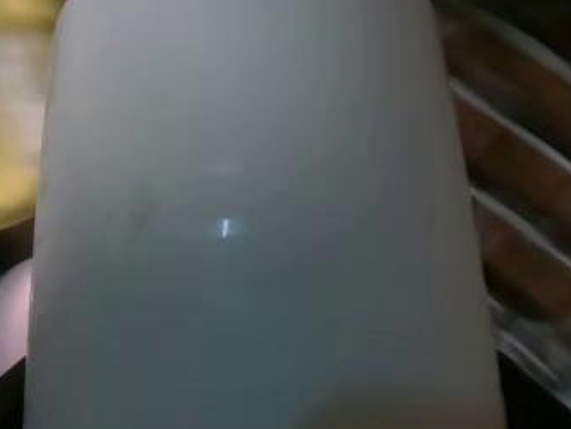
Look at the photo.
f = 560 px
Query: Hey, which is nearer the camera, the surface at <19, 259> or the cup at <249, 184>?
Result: Going with the cup at <249, 184>.
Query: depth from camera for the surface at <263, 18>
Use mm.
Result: Roughly 69 mm from the viewpoint.
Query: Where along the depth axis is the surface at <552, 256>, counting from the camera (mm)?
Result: It's roughly 287 mm from the lens.
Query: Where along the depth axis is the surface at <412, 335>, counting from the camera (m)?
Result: Approximately 0.065 m.
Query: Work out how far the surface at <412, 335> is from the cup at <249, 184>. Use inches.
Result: Looks like 1.0 in.
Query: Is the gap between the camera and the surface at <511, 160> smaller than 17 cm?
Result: no
